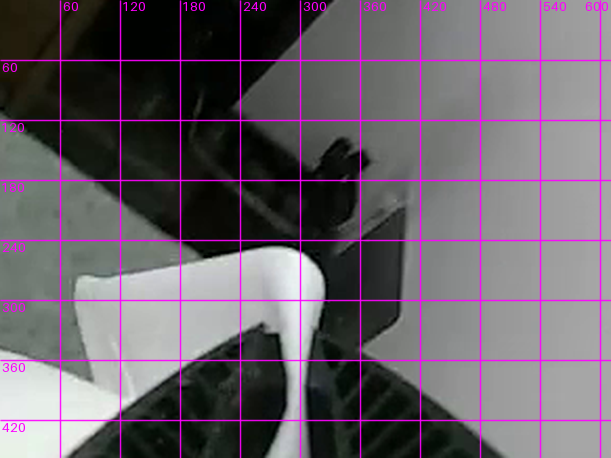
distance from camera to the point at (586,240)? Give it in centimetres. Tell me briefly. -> Roughly 102.2cm.
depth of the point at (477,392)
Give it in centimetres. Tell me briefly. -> 104.4cm or so.
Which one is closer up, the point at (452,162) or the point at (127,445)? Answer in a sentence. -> The point at (127,445) is closer to the camera.
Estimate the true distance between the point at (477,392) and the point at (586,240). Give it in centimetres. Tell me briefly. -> approx 20.3cm
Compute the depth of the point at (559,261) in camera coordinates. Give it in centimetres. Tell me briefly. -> Looks like 104.1cm.
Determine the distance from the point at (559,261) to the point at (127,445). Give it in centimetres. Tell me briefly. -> Best guess: 98.1cm.
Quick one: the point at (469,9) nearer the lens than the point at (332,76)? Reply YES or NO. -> YES
